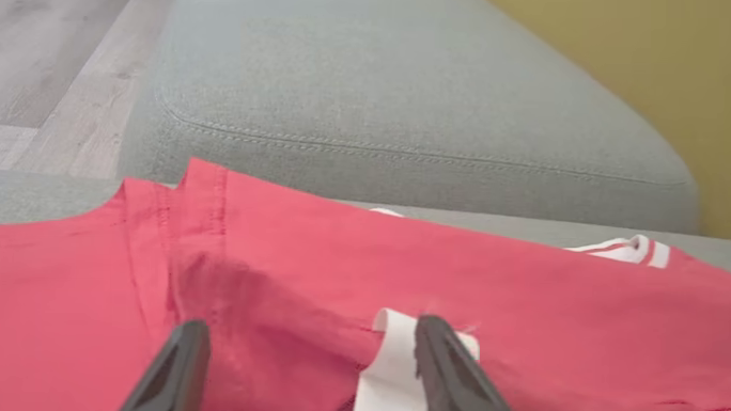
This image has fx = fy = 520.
- viewer distance to point (652, 386): 17.2 centimeters.
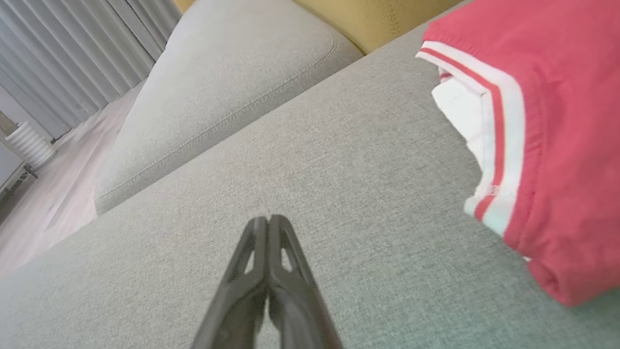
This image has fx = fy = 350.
- viewer distance to point (142, 178): 58.0 centimeters.
